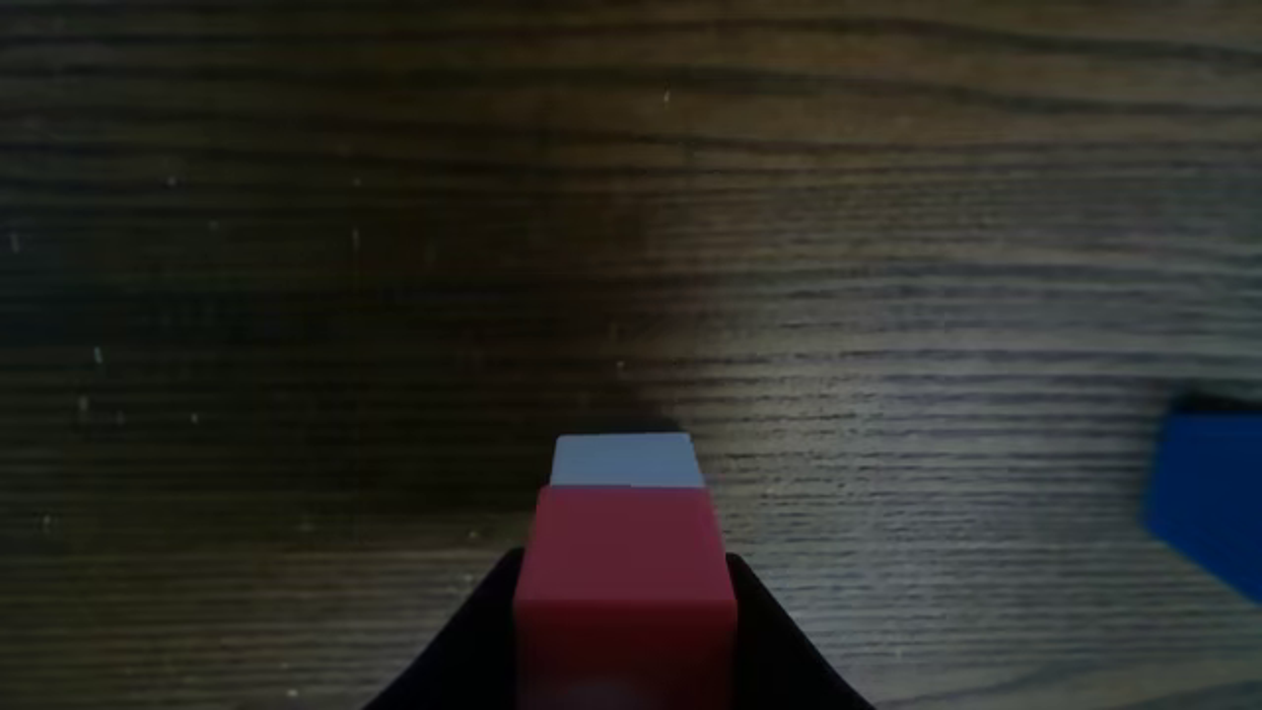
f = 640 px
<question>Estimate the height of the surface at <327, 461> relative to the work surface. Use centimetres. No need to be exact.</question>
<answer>roughly 0 centimetres</answer>
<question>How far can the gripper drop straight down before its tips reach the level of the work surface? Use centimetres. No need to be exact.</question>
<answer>roughly 3 centimetres</answer>
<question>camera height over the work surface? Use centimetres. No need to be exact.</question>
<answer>roughly 12 centimetres</answer>
